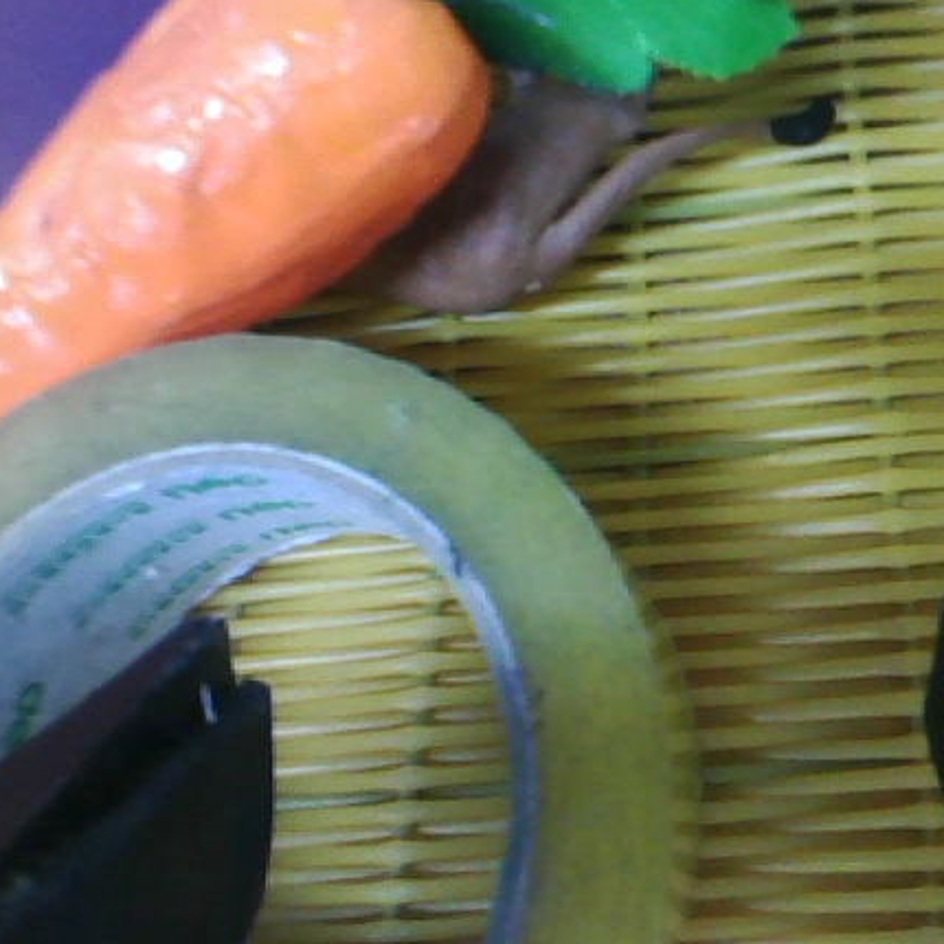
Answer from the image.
Would moving the carrot at pixel (299, 99) leftward in the camera view bring it horizontally closer to the yellow tape roll at pixel (64, 538)?
A) yes
B) no
A)
Would someone who claims the yellow basket at pixel (890, 350) lies right of the image centre be mistaken?
A) no
B) yes
A)
Putting the carrot at pixel (299, 99) into the spot the yellow tape roll at pixel (64, 538) currently occupies means moving it which way in the image, left or right?
A) right
B) left
B)
Turning the picture 90 degrees anticlockwise into portrait, which half would hold the yellow basket at pixel (890, 350), the bottom or top?
A) bottom
B) top
B)
